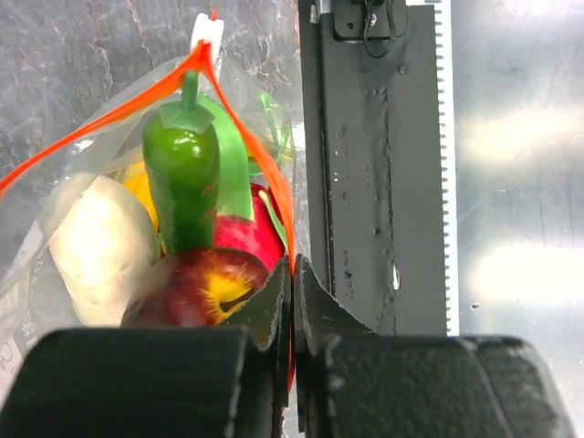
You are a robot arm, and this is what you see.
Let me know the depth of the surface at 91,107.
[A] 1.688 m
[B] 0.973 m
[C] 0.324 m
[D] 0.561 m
[C] 0.324 m
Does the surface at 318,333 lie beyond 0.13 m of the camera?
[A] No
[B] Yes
[A] No
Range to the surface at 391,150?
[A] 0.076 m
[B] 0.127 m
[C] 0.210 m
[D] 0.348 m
[D] 0.348 m
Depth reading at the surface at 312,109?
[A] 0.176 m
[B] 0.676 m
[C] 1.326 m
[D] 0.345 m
[D] 0.345 m
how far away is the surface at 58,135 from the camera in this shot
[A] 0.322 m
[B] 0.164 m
[A] 0.322 m
